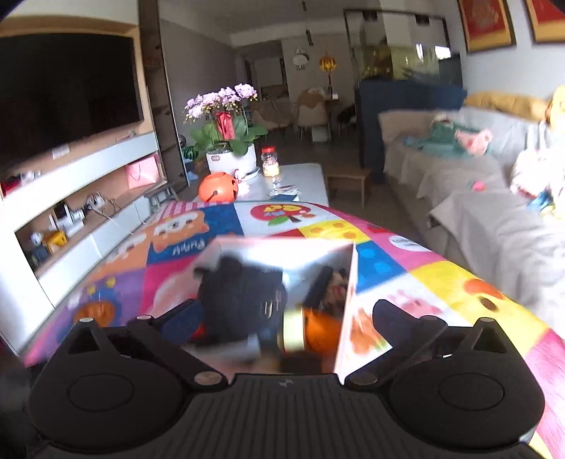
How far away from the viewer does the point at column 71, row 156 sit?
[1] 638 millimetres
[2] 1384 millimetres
2
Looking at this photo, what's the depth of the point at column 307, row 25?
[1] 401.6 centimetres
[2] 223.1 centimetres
1
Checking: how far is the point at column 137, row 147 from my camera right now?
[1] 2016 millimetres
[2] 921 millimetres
1
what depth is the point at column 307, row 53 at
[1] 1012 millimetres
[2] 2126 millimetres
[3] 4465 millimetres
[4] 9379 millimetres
3
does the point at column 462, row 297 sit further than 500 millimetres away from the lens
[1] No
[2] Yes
1
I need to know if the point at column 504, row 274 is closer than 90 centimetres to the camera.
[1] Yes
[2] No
1
